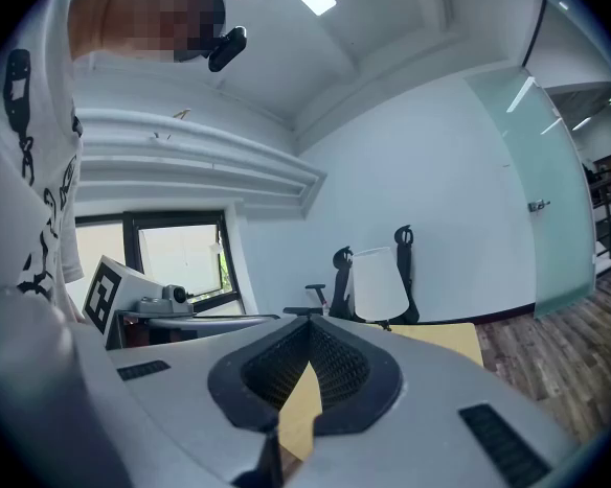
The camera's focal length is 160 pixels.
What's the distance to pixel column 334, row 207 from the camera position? 1.85 m
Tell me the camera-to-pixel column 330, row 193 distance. 1.86 m
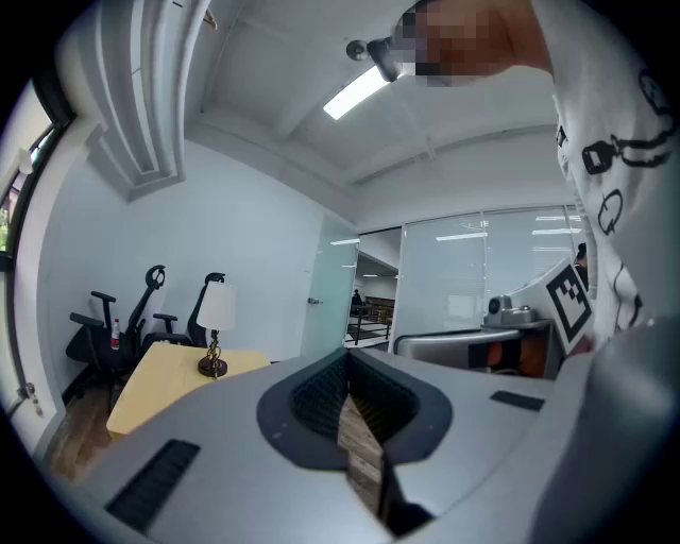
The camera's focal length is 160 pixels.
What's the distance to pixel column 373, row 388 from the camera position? 0.08 m
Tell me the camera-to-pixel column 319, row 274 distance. 2.36 m
